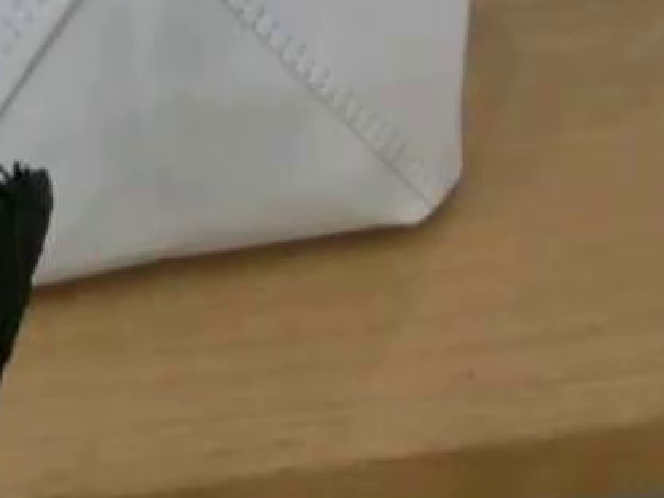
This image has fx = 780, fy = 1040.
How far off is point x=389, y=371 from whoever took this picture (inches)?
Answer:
9.3in
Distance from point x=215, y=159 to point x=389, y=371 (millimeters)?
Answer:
72mm
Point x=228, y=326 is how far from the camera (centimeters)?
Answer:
24.7cm
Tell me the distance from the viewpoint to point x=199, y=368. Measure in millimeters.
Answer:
236mm
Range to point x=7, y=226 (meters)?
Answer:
0.107m
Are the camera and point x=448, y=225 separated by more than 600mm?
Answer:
no
